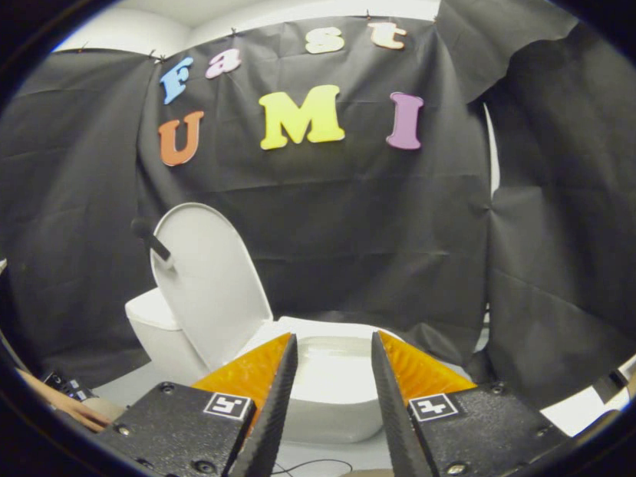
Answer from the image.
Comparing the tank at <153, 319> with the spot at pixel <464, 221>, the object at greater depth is the spot at pixel <464, 221>.
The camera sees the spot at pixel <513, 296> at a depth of 27 in.
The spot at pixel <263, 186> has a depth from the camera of 46 in.
